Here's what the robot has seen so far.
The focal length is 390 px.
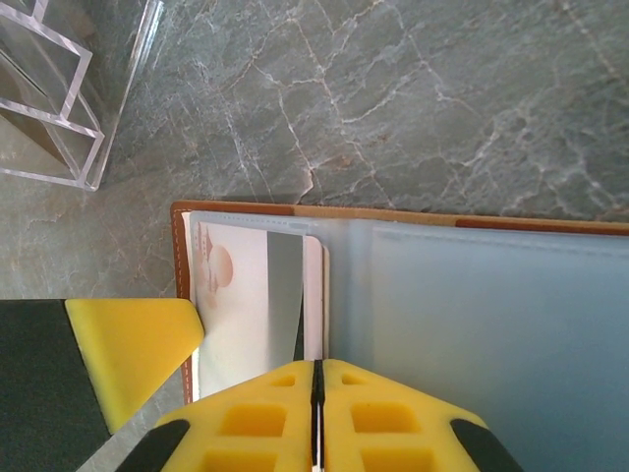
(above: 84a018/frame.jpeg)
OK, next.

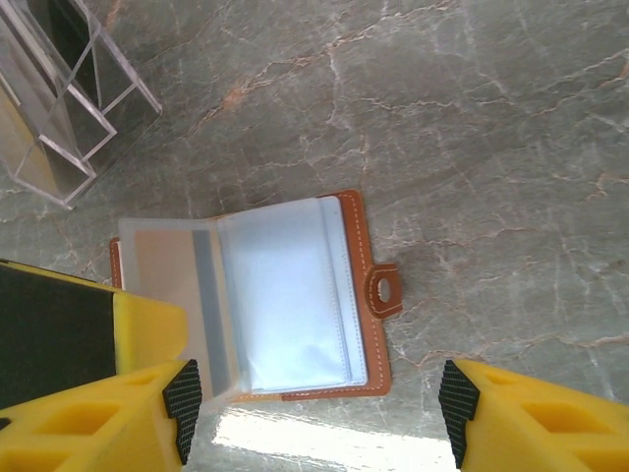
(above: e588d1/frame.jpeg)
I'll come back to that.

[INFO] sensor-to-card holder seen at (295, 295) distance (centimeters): 20
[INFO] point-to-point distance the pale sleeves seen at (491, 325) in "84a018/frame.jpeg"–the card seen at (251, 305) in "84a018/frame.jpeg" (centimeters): 6
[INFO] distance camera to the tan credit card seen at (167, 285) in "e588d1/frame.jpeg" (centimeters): 18
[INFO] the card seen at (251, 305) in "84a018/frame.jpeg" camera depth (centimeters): 11
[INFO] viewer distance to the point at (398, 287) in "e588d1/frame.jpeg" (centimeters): 19
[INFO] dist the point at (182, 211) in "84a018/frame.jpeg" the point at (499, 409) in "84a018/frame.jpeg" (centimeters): 11
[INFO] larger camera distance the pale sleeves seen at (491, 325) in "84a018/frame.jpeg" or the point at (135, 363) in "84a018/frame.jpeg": point at (135, 363) in "84a018/frame.jpeg"
